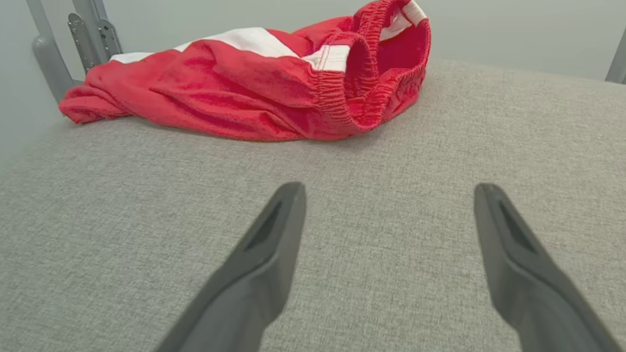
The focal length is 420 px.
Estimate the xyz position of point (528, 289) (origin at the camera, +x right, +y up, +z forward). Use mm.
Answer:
(39, -21, 71)

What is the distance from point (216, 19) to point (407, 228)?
2.359 ft

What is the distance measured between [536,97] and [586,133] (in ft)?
0.210

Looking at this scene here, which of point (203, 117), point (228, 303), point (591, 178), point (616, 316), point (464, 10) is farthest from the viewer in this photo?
point (464, 10)

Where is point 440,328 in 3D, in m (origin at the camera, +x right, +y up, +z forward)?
(0.058, -0.070, 0.185)

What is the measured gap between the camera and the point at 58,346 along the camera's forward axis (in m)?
0.200

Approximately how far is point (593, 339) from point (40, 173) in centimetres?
33.1

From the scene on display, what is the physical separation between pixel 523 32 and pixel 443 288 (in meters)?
0.625

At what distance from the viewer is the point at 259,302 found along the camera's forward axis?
81mm

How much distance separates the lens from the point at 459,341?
0.587 ft

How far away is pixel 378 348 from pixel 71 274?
6.27 inches

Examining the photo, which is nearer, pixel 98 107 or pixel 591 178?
pixel 591 178

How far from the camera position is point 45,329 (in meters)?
0.207

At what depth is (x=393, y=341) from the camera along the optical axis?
0.183 m

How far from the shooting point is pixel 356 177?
26.3 cm

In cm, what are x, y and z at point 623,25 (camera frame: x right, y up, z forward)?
(50.1, 24.6, 60.5)

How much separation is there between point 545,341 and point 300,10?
776 mm

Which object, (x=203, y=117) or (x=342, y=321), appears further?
(x=203, y=117)

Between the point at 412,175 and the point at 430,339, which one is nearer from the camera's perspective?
the point at 430,339

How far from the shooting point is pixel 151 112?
12.76 inches

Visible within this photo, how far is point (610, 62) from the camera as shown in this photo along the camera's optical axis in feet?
2.113

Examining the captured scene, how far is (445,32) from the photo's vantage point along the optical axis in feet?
2.310

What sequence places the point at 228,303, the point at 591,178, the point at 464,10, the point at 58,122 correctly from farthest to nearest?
the point at 464,10, the point at 58,122, the point at 591,178, the point at 228,303
